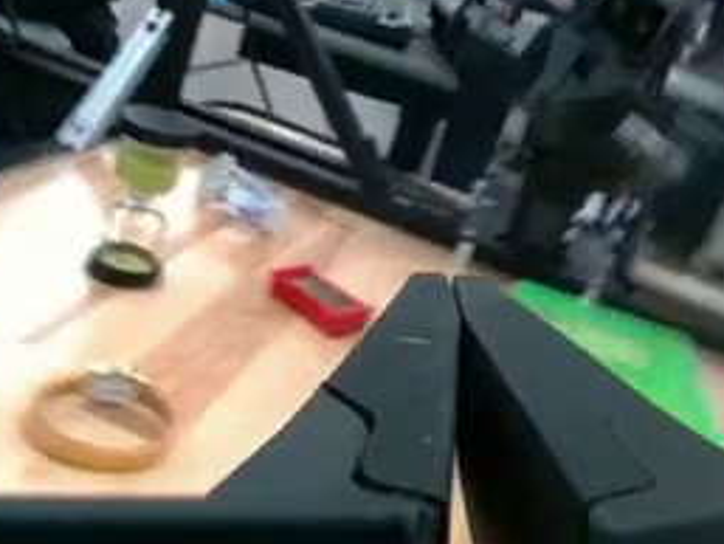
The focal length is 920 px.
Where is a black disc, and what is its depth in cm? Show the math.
Pixel: (122, 263)
Opposite edges: (89, 260), (162, 270)
Span in pixels = √((162 - 89)² + (270 - 260)²) = 74 px
Physical span ≈ 4.2 cm
Depth = focal length × physical span / span in pixels = 920 × 4.2 / 74 = 52.2 cm
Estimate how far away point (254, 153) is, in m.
0.819
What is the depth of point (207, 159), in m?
0.808
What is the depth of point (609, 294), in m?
0.759
